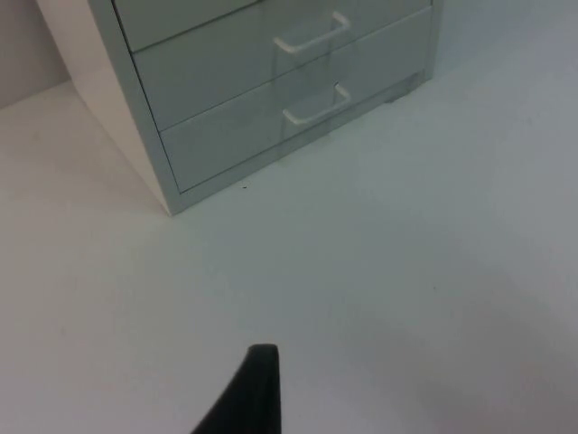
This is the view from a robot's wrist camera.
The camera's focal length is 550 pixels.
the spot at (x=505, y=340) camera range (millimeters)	434
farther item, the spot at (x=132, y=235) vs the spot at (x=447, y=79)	spot at (x=447, y=79)
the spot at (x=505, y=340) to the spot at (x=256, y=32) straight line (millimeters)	320
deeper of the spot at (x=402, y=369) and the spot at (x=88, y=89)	spot at (x=88, y=89)
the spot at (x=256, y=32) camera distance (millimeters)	467
